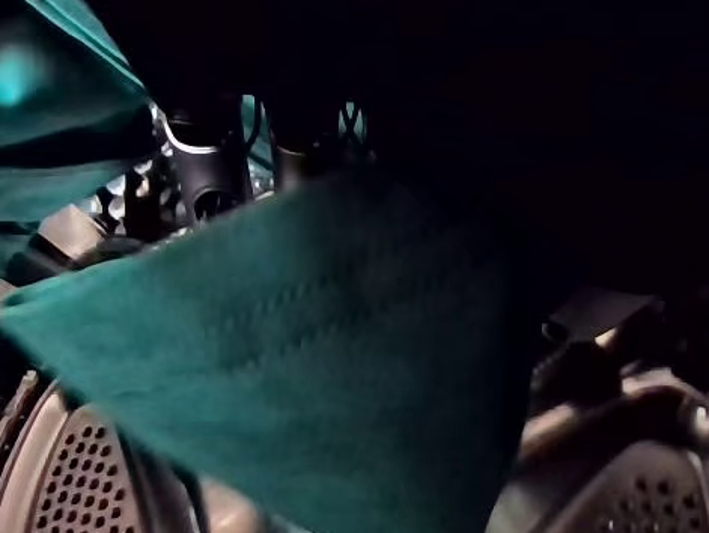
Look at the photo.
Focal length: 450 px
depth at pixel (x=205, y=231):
78 millimeters.
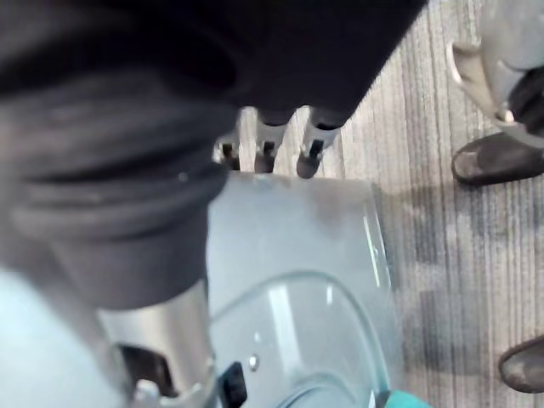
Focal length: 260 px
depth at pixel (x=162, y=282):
59 millimeters.
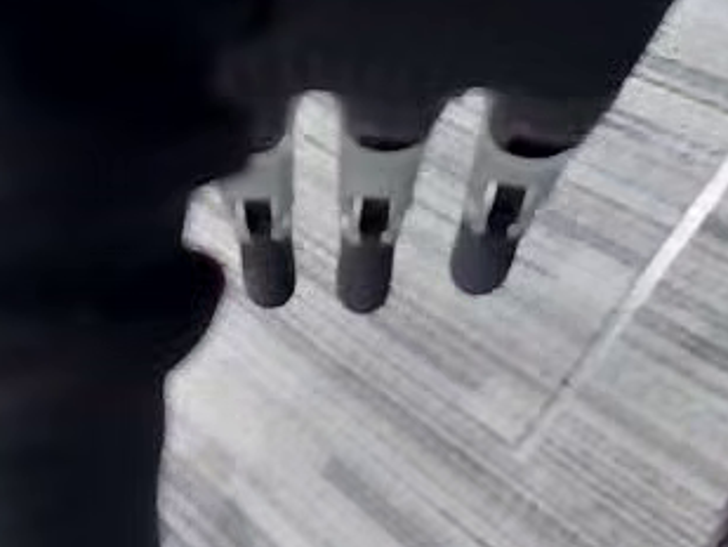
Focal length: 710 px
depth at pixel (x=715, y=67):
507 millimeters.
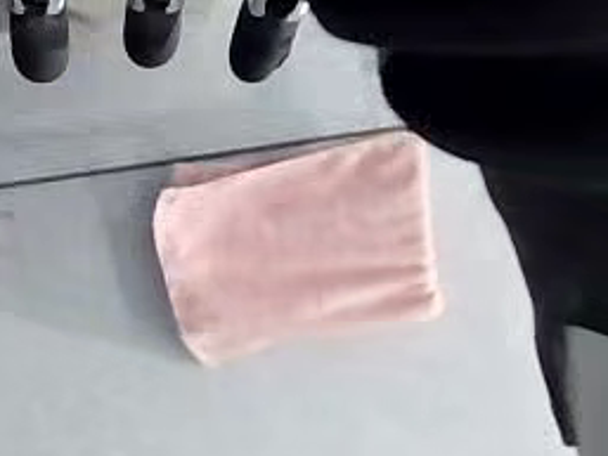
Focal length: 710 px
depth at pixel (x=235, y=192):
915 millimeters.
